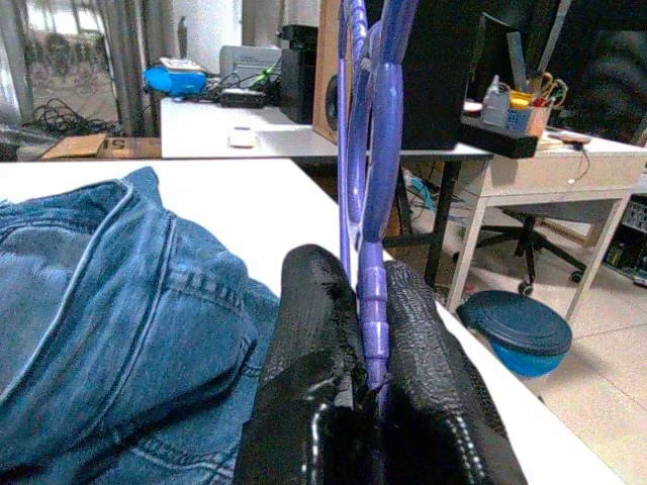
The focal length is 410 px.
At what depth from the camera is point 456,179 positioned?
92.6 cm

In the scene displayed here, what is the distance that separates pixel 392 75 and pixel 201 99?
1284 mm

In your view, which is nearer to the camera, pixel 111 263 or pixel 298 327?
pixel 298 327

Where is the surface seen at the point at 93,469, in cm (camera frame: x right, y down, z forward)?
(-9.3, 9.4, 16.6)

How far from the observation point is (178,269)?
187 mm

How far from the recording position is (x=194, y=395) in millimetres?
185

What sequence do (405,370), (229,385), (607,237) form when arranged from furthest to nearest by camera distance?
1. (607,237)
2. (229,385)
3. (405,370)

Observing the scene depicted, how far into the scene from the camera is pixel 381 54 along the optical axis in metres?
0.063

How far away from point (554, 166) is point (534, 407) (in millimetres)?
857

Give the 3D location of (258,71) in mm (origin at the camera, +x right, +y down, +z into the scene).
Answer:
(-204, -527, 1288)

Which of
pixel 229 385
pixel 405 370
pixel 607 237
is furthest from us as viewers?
pixel 607 237

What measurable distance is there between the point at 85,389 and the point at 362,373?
0.467 ft

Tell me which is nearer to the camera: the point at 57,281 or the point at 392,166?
the point at 392,166

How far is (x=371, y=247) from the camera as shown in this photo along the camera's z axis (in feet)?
0.228

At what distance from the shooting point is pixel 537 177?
0.954 metres

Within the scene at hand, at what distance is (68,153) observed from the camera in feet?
3.788

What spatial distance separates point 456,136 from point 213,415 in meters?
0.830

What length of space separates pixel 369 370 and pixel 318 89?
2.996 ft

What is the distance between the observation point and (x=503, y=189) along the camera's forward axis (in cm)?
94.6

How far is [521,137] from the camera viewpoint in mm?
856

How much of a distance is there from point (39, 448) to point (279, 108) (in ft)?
3.761

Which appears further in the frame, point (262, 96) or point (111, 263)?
point (262, 96)

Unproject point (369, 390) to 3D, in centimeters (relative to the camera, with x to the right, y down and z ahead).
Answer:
(0.7, 2.3, 6.3)
